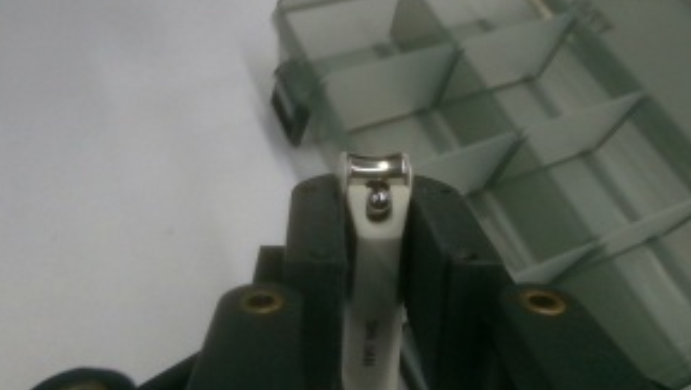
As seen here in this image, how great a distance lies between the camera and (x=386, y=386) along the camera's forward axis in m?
0.097

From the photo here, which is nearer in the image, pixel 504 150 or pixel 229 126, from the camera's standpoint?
pixel 504 150

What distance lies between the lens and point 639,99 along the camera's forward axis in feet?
0.725

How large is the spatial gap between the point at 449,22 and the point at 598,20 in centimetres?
8.6

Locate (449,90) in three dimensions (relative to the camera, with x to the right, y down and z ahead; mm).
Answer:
(47, -47, 238)

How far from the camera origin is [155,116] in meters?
0.234

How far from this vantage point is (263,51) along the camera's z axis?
26.2cm

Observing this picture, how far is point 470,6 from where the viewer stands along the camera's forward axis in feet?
0.887

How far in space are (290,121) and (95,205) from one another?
3.43 inches

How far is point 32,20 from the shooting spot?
0.828 feet

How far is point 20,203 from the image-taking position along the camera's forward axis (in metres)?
0.204

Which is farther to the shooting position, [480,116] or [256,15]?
[256,15]

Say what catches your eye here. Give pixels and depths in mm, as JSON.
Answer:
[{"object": "nail clipper", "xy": [369, 292], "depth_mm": 88}]

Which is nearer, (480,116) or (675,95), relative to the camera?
(480,116)

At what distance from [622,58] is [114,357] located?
0.284 m

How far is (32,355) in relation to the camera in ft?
0.586

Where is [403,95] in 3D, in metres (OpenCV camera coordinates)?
(0.026, -0.045, 0.235)

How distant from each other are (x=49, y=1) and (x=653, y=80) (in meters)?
0.319
